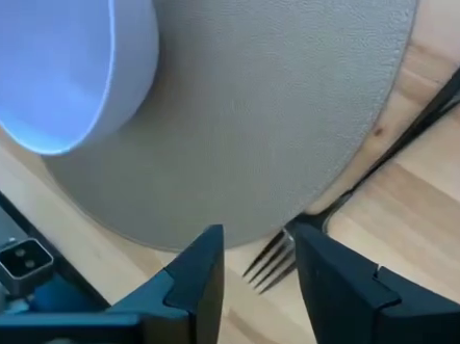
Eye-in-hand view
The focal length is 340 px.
Input: Moving forward 19 centimetres along where it's aimed, does the hand stay short of the fork seen at (438,106)? Return JSON.
Output: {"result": false}
Input: Up or down, going by the wrist camera, to point the end effector at the fork seen at (438,106)? Return JSON.
Output: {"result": "up"}
Input: sideways move needed to align with the fork seen at (438,106)? [cm] Return JSON. Use signs: + is right.
Output: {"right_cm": 9.3}
